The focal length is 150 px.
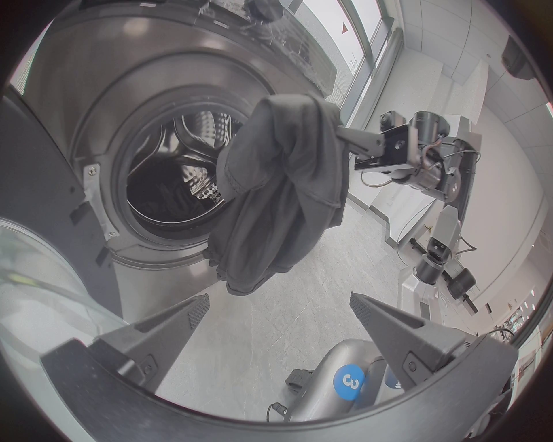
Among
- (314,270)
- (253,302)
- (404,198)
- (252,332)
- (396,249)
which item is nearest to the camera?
(252,332)

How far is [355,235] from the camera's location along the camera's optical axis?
142.0cm

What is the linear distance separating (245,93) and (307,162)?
7.95 inches

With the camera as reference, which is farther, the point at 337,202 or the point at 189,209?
the point at 189,209

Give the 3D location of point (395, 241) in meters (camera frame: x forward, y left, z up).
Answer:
(1.572, -1.497, -0.259)

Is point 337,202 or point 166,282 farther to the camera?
point 166,282

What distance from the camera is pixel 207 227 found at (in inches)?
15.25

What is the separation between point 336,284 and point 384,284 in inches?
21.16

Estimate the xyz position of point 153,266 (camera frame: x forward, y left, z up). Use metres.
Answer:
(0.275, 0.281, -0.106)

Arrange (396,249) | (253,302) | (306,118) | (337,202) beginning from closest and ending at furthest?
(306,118) < (337,202) < (253,302) < (396,249)

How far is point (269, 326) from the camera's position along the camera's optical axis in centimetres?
51.9

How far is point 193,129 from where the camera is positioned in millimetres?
409

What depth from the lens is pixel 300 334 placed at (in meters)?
0.528

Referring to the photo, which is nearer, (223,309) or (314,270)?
(223,309)

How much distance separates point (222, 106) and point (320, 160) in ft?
0.629

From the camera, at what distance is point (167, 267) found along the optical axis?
309 mm

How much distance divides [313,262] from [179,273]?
0.743 m

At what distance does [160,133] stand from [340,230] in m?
1.459

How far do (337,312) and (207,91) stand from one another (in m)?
0.933

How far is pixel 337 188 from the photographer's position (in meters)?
0.128

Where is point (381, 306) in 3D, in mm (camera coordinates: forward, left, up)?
(65, -58, -47)

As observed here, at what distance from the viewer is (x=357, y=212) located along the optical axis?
2011 millimetres

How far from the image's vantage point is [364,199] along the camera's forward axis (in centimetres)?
219.7
